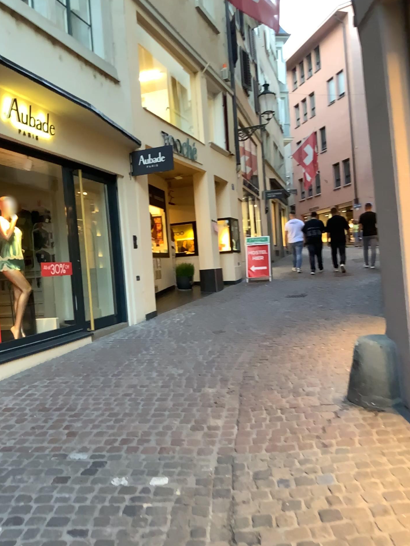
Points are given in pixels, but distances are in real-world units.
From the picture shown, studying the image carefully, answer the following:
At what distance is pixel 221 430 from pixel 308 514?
1.02 metres

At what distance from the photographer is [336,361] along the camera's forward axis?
418 cm

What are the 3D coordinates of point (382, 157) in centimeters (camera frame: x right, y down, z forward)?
(114, -75, 300)

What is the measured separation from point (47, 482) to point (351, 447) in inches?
65.5

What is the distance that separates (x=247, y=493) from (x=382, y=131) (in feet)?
7.54

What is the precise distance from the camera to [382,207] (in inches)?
121

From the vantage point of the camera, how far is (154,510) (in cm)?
218

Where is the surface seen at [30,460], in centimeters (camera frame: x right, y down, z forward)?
(-103, 111, 274)

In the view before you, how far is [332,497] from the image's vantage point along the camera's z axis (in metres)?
2.17

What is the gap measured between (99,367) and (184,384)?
1.07 m

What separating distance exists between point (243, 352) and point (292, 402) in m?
1.49

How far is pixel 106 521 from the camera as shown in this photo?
210 cm

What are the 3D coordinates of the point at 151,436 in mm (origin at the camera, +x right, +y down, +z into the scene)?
(-341, 1054, 2995)

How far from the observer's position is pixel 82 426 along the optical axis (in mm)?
3214

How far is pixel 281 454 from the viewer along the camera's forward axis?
2.63m

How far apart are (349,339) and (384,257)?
1866 millimetres

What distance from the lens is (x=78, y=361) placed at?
4.86 m

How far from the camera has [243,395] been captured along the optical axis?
359 cm
